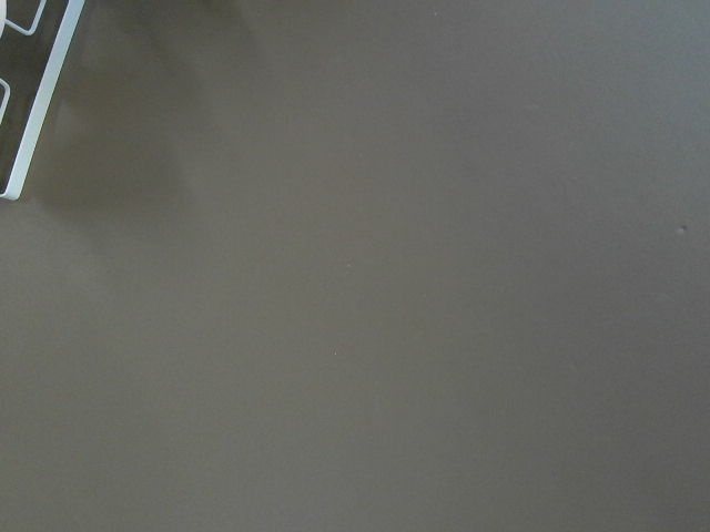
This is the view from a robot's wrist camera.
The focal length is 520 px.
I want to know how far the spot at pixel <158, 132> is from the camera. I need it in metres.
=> 0.334 metres
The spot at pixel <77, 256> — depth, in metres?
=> 0.328 metres
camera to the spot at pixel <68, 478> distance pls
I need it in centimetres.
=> 31.4 centimetres
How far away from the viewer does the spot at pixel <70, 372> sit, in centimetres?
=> 32.1 centimetres
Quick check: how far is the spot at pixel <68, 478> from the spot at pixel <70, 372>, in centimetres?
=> 6.4 centimetres
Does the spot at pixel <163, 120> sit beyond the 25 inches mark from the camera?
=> no
